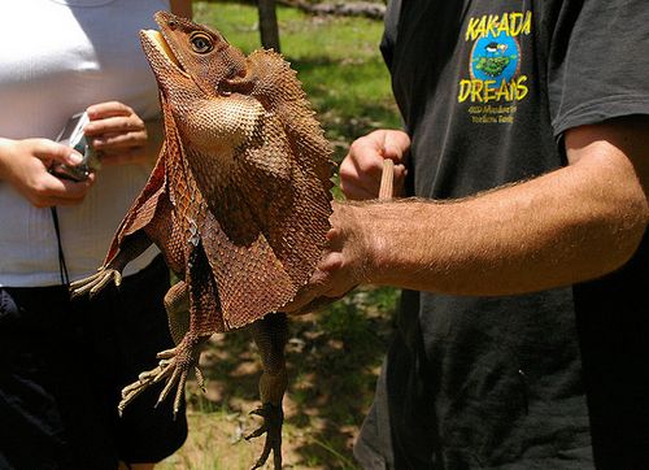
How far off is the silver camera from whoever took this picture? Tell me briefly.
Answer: The camera sees the silver camera at a depth of 118.3 centimeters.
